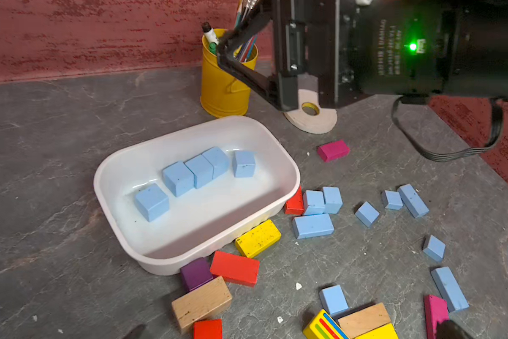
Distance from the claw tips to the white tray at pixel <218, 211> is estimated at 34.3 centimetres.
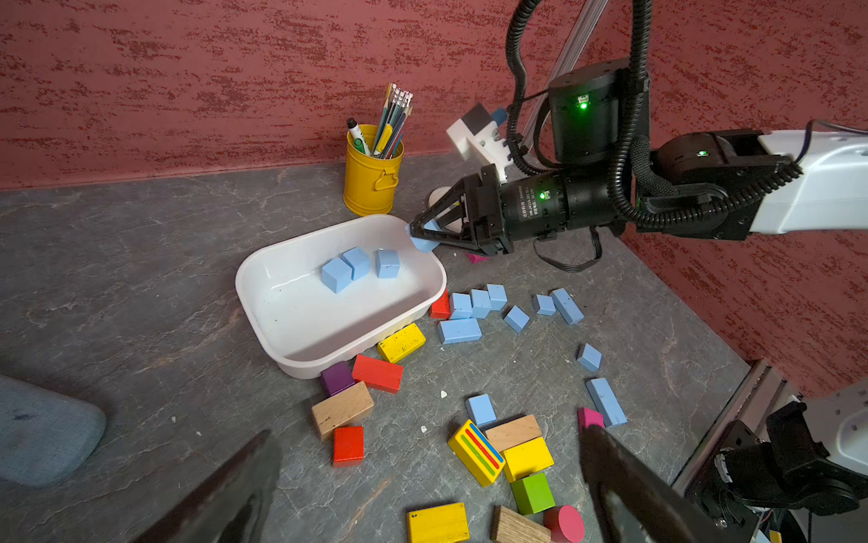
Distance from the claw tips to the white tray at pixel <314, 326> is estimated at 34.2 centimetres.
